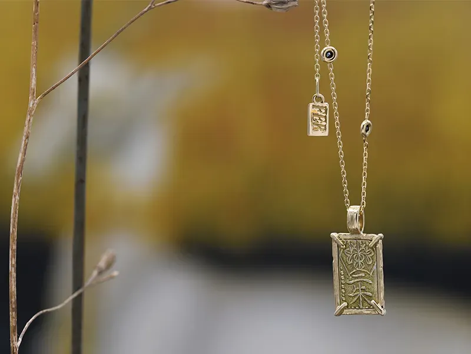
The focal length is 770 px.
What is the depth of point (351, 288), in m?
0.140
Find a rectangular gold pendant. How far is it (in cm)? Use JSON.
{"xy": [358, 274], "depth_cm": 14.0}
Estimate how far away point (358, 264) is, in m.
0.140
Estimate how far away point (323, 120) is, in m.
0.140
